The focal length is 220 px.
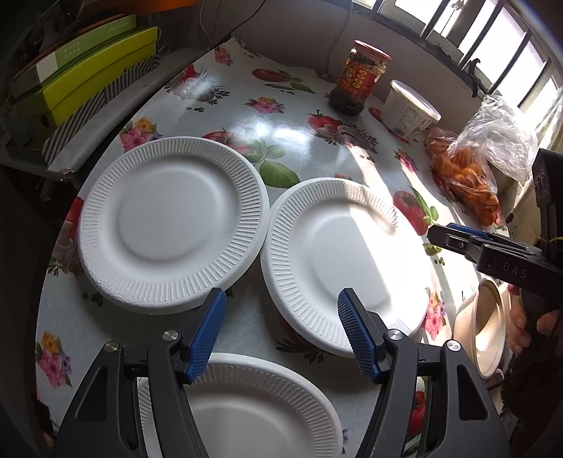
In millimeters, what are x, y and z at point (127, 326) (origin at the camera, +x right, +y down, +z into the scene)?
(-118, 70, 126)

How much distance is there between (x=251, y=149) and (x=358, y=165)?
139mm

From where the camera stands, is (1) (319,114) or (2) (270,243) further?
(1) (319,114)

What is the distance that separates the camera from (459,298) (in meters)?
0.212

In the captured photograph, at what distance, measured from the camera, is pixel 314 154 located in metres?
0.248

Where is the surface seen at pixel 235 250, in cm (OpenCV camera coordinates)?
(-3.3, 1.0, 15.6)

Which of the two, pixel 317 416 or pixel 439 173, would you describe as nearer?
pixel 317 416

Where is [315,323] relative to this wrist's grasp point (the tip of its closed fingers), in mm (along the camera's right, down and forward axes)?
(26, 28, 16)

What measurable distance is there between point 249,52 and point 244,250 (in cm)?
47.4

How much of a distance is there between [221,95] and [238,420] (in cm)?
38.5

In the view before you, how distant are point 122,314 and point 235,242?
0.111 m

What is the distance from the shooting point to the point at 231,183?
0.630 ft

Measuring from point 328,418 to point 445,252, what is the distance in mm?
256

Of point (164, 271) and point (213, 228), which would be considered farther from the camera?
point (213, 228)

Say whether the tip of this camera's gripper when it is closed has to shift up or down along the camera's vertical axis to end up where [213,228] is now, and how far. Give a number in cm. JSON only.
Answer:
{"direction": "up", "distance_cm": 4.1}

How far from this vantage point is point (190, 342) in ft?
0.229

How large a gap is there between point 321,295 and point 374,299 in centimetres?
5.7

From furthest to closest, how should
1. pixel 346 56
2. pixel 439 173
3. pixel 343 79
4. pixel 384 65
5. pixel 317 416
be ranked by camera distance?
pixel 346 56
pixel 439 173
pixel 343 79
pixel 384 65
pixel 317 416

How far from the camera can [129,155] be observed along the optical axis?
0.172 m

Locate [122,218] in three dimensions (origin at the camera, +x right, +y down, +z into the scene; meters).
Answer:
(-0.138, -0.016, 0.153)

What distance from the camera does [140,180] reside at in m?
0.173

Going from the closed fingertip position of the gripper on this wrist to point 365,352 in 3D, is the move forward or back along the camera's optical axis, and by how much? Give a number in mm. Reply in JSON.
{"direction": "back", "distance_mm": 59}

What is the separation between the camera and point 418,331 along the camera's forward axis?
0.582ft

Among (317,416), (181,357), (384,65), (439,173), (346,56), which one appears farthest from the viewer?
(346,56)

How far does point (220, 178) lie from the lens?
0.194 m

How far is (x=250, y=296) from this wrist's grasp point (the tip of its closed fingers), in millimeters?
39

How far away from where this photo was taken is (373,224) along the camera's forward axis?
221 millimetres
